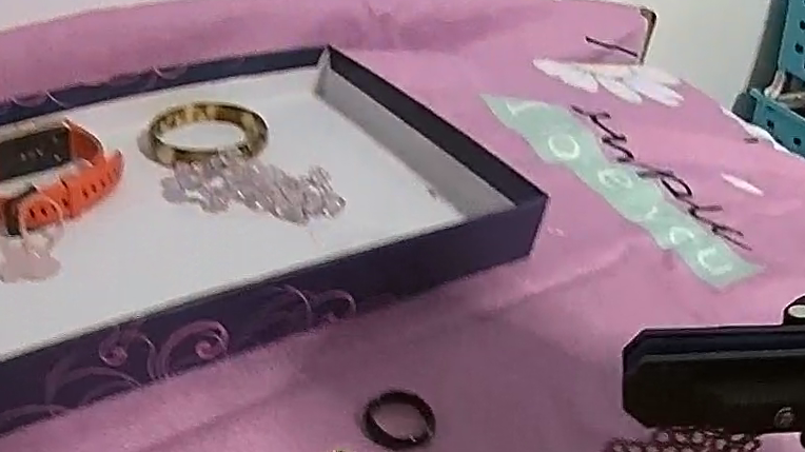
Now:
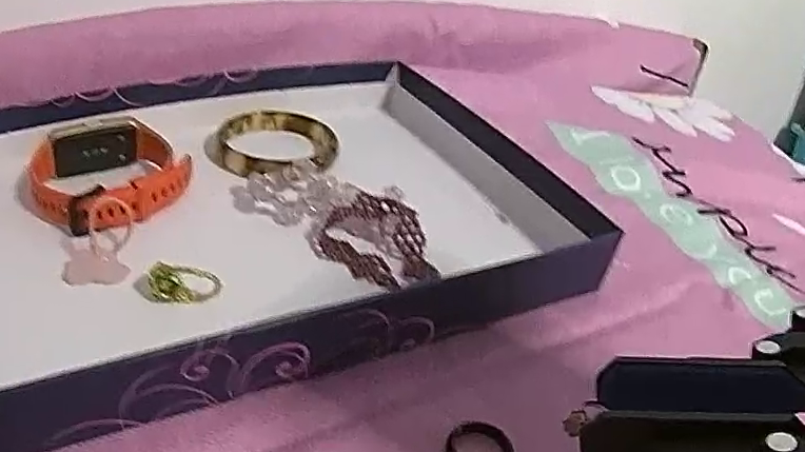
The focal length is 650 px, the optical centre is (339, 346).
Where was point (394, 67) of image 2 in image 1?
[325, 52]
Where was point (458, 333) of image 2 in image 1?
[380, 305]
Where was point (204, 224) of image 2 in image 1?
[134, 216]
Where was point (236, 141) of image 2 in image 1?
[168, 135]
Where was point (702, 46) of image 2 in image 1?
[650, 15]
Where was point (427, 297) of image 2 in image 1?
[344, 271]
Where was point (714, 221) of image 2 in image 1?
[656, 184]
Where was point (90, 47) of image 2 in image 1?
[27, 54]
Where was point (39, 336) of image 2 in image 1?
out of view
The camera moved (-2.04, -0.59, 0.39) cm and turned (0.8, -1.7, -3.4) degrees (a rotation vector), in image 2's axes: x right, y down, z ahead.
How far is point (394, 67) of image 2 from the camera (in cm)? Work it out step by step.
Match in image 1: (325, 52)
Lens distortion: too large to triangulate
Depth ≈ 36.0 cm
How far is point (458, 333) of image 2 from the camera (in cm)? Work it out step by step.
Match in image 1: (380, 305)
Lens distortion: small
With the camera's turn undone = (380, 305) rotated by (-0.8, 1.7, 3.4) degrees = (401, 317)
Disparity in x = 401 − 458 = -57 px
Pixels from centre = 401 − 339 = 62 px
Depth = (focal length × move right − pixels from centre × move ahead) ÷ disparity = (650 × (-2.04) − 62 × 0.39) ÷ (-57) = (-1326 − 24.18) ÷ (-57) = -1350.18 ÷ (-57) = 23.7 cm
